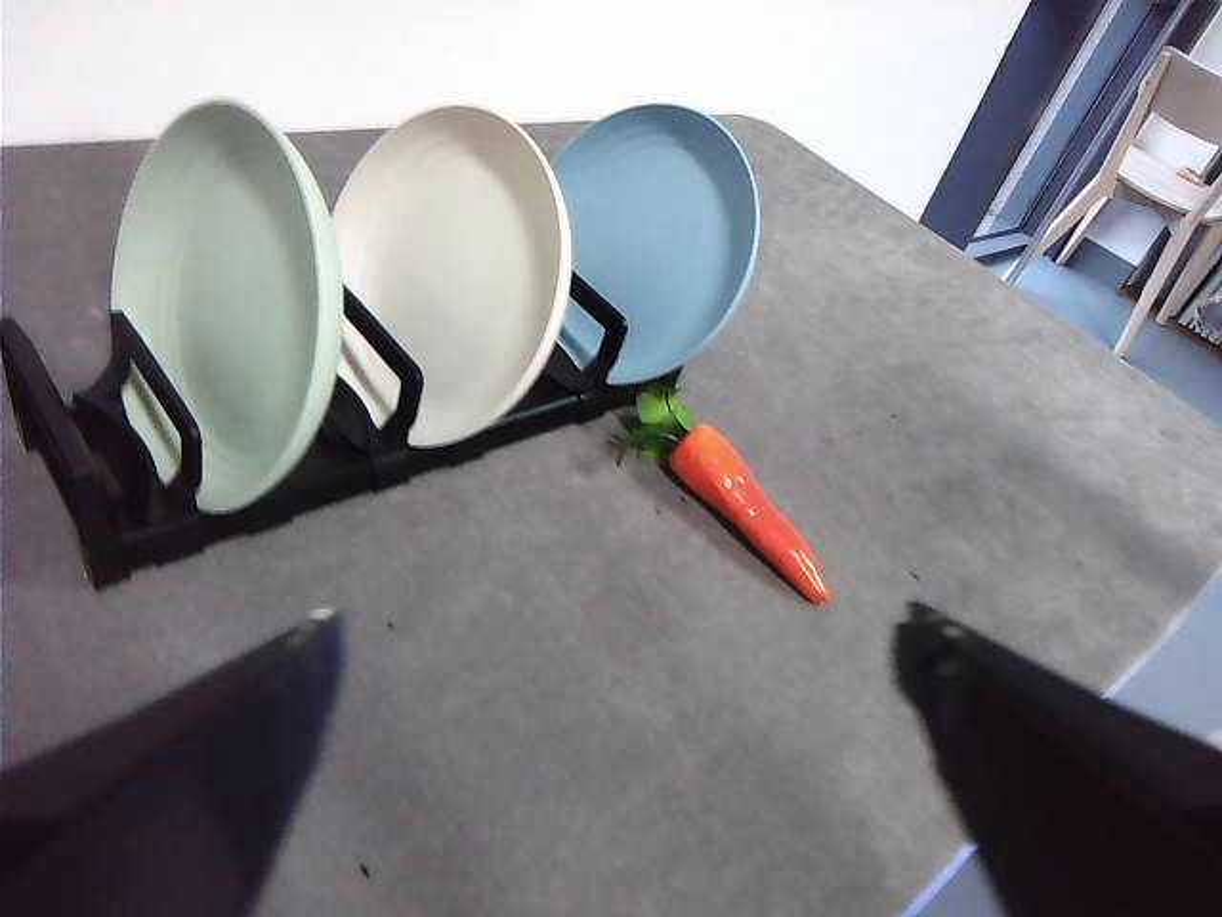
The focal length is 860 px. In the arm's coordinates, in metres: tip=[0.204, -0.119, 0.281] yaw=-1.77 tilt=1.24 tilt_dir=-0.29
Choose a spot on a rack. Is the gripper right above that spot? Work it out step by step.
Rack: at (138, 520)
Going straight down, the gripper lands: below the image
Error right in the image: about -0.185 m
Error up in the image: about 0.227 m
Image right, in the arm's axes = (cos(yaw), sin(yaw)) = (cos(-1.77), sin(-1.77)) = (-0.198, -0.980)
Image up, in the arm's axes = (-sin(yaw), cos(yaw)) = (0.980, -0.198)
Move = error right * image right + error up * image up = -0.185 * (-0.198, -0.980) + 0.227 * (0.980, -0.198) = (0.259, 0.136) m
Target = tip + move = (0.204, -0.119) + (0.259, 0.136) = (0.463, 0.017) m
Distance to move = sqrt(0.259^2 + 0.136^2) = 0.293 m
Lined up (within 0.02 m)? 0.293 >= 0.02, so no
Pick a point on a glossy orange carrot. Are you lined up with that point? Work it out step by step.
Glossy orange carrot: at (697, 453)
Going straight down, the gripper lands: below the image
Error right in the image: about 0.109 m
Error up in the image: about 0.349 m
Image right, in the arm's axes = (cos(yaw), sin(yaw)) = (cos(-1.77), sin(-1.77)) = (-0.198, -0.980)
Image up, in the arm's axes = (-sin(yaw), cos(yaw)) = (0.980, -0.198)
Move = error right * image right + error up * image up = 0.109 * (-0.198, -0.980) + 0.349 * (0.980, -0.198) = (0.320, -0.176) m
Target = tip + move = (0.204, -0.119) + (0.320, -0.176) = (0.524, -0.295) m
Distance to move = sqrt(0.320^2 + (-0.176)^2) = 0.365 m
Lined up (within 0.02 m)? 0.365 >= 0.02, so no
